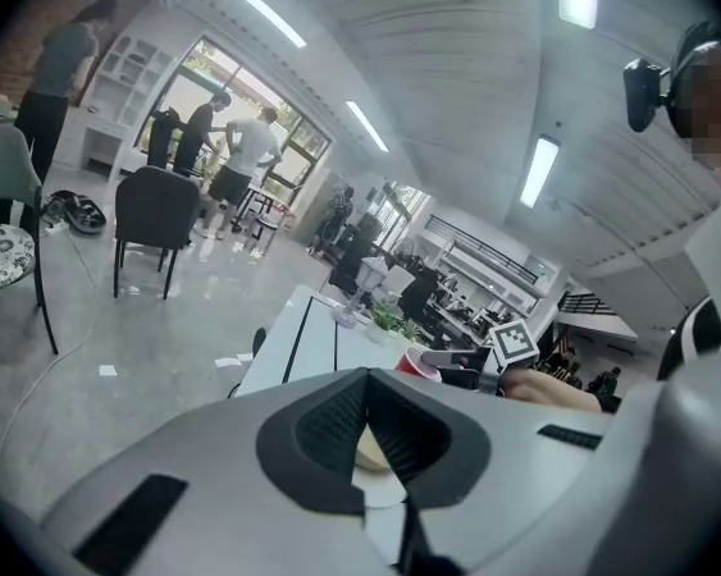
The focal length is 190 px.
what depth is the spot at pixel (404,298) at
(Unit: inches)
118.7 in.

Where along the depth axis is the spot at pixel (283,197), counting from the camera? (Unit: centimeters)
422.9 cm.

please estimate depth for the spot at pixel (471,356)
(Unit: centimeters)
28.2 cm.

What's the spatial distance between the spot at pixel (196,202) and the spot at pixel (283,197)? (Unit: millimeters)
4053 mm.

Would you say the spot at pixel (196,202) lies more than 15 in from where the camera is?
Yes.

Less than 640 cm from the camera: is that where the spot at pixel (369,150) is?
Yes.

